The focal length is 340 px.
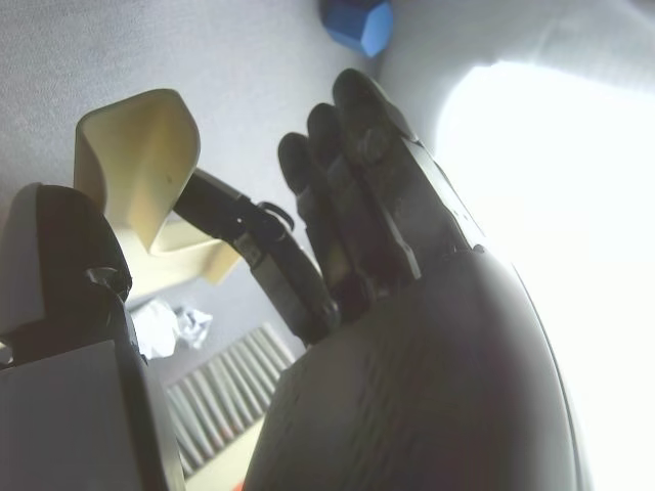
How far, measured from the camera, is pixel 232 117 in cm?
21.9

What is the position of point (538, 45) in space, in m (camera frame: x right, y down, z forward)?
(0.118, -0.135, 0.208)

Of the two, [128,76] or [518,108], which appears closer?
[128,76]

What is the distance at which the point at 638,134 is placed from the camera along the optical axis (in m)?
0.202

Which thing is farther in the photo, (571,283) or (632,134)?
(571,283)

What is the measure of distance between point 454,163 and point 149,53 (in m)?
0.247

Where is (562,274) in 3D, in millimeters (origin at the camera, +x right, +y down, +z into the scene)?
(197, 12, 313)

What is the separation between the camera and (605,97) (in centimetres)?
20.1

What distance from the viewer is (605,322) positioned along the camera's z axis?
0.317 meters

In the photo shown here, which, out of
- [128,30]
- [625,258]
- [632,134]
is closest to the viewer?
[128,30]

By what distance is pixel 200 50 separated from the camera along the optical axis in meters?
0.182

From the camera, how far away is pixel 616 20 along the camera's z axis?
177 millimetres

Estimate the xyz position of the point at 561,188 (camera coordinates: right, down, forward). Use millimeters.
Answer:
(164, -57, 262)

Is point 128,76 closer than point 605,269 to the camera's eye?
Yes

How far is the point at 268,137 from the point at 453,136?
0.159 m

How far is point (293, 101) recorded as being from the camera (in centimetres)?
25.0

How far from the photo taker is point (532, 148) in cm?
25.6

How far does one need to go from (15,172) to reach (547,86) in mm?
300

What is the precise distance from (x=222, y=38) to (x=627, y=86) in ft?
0.764

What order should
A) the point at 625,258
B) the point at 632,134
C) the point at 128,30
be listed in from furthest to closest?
the point at 625,258 > the point at 632,134 > the point at 128,30

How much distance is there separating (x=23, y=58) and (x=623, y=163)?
325 millimetres

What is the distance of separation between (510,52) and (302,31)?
0.139 m

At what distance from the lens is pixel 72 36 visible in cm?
13.8
